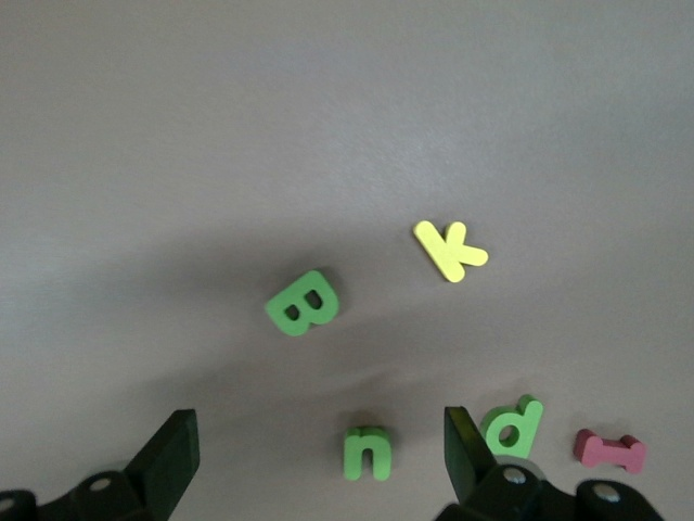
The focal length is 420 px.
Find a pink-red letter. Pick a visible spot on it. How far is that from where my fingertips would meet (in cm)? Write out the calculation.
Where the fingertips would meet: at (321, 415), depth ≈ 16.4 cm
Pink-red letter: at (609, 450), depth ≈ 21.1 cm
Forward = object depth − fingertip depth = 21.1 − 16.4 = 4.7 cm
Right of the fingertips ≈ 14.3 cm
Down from the fingertips ≈ 3.6 cm
Total distance = √(forward² + right² + down²) = √(4.7² + 14.3² + 3.6²) = 15.5 cm
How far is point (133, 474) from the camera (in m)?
0.112
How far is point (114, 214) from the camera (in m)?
0.197
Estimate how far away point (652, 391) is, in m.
0.215
